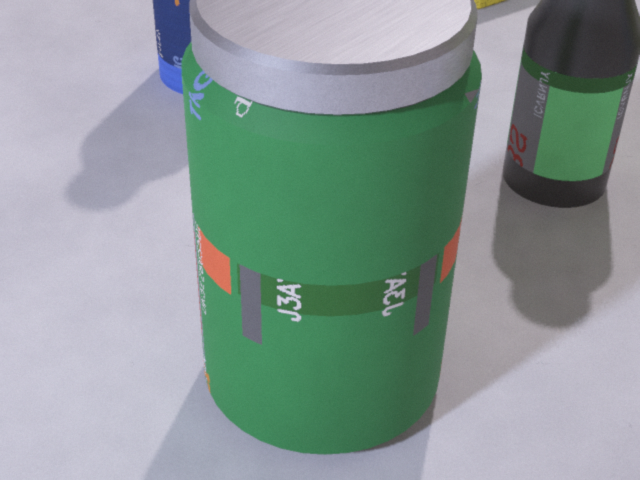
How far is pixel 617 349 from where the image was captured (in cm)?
37.3

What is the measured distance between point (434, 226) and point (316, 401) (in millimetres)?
70

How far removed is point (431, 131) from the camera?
0.255 m

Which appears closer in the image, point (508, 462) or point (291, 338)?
point (291, 338)

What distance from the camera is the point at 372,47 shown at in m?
0.246

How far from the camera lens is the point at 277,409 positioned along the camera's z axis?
0.314 metres

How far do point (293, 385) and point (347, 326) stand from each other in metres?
0.031

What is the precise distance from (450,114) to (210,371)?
130mm

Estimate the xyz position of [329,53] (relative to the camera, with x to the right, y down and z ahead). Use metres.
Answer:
(0.002, -0.046, 0.243)

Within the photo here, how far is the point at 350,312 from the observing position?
0.285 metres

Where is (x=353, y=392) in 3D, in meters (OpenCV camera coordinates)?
(0.010, 0.047, 0.307)

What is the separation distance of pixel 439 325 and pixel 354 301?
4.6 cm

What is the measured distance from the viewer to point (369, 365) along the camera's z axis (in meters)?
0.301

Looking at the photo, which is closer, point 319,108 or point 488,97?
point 319,108

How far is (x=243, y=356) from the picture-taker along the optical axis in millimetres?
307

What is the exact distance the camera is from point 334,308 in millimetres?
283

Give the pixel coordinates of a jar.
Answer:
[327,208]

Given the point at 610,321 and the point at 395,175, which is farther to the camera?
the point at 610,321
